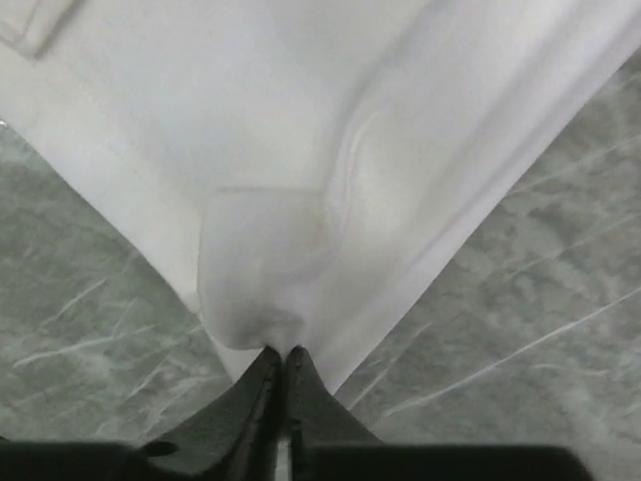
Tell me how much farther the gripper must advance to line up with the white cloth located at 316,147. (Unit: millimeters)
70
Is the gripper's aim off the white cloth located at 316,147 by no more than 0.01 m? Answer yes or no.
No
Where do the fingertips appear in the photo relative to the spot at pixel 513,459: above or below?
Above
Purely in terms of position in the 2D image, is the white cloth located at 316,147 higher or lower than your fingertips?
Higher
